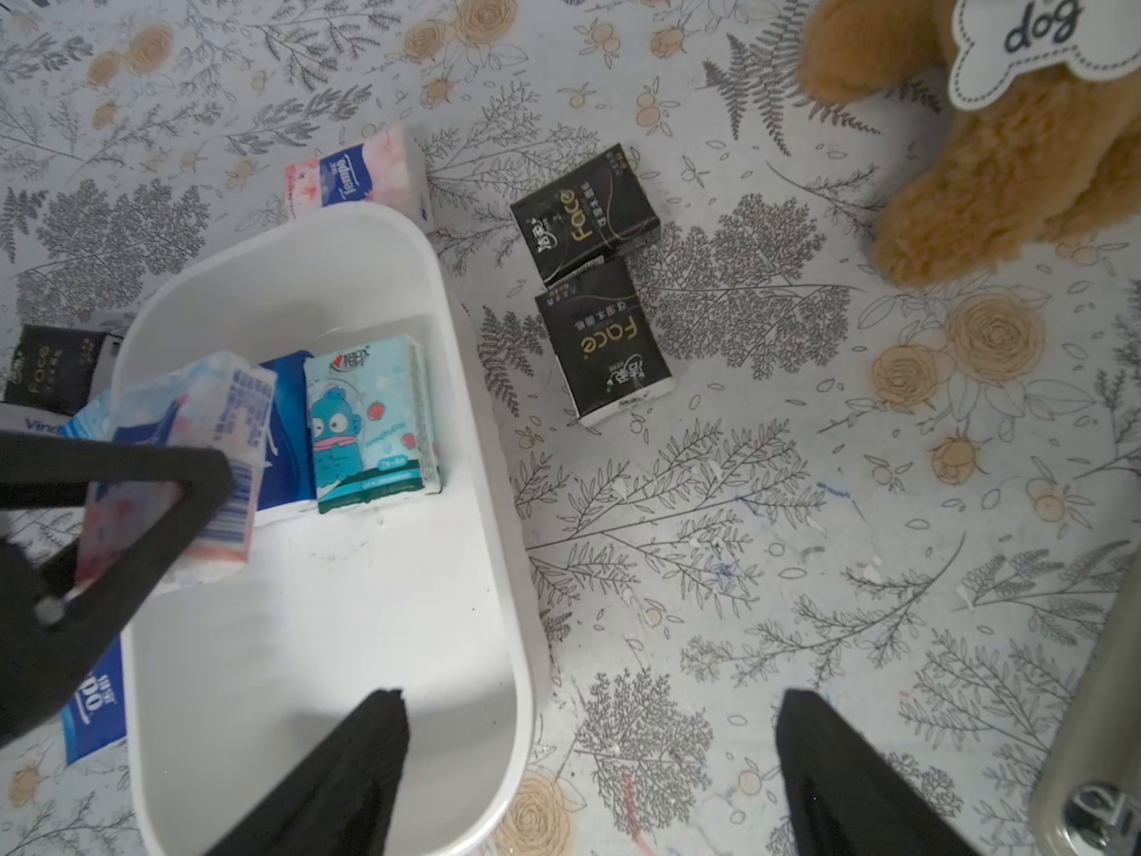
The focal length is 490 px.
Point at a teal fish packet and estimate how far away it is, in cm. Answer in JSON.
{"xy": [367, 384], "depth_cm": 23.3}
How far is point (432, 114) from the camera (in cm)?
29.6
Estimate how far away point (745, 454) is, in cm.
22.8
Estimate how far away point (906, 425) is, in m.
0.218
